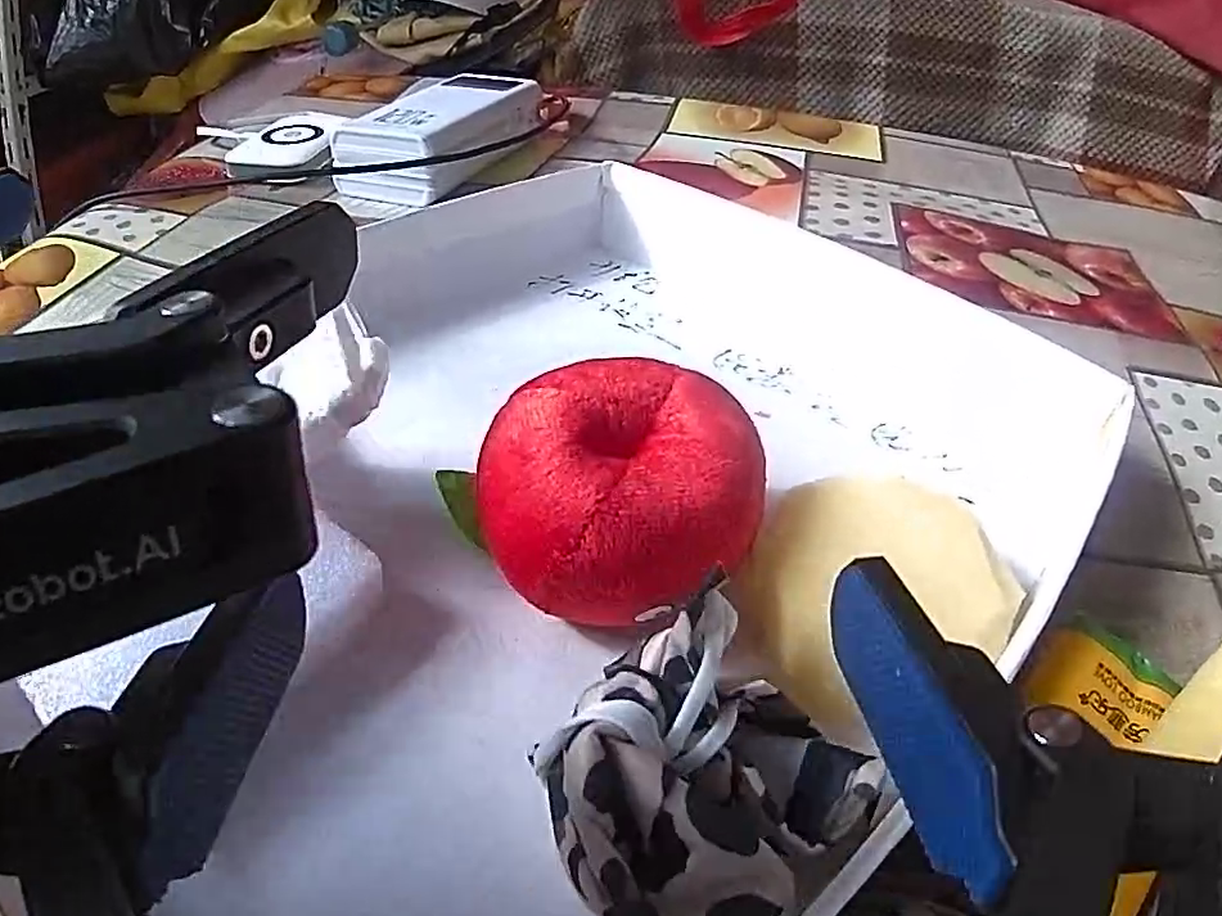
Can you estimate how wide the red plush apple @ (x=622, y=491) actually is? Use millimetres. 66
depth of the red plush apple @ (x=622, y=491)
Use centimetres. 16.3
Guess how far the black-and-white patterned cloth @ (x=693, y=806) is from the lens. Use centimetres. 11.2
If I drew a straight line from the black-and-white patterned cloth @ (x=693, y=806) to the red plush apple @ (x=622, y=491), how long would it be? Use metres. 0.068
